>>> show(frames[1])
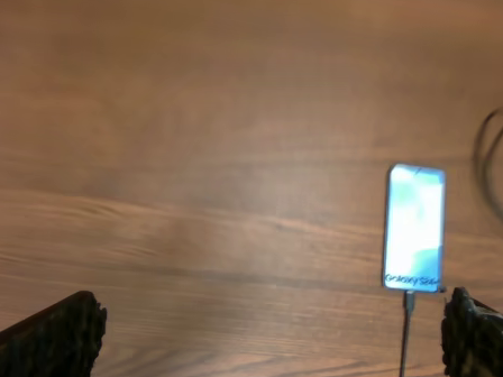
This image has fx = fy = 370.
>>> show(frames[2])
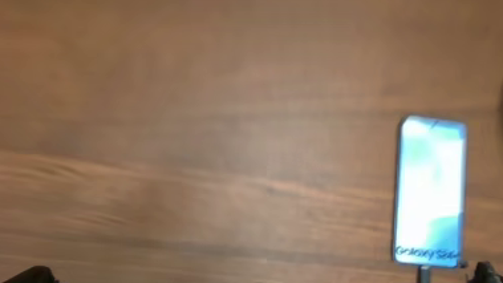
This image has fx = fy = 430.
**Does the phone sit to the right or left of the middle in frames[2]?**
right

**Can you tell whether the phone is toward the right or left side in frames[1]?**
right

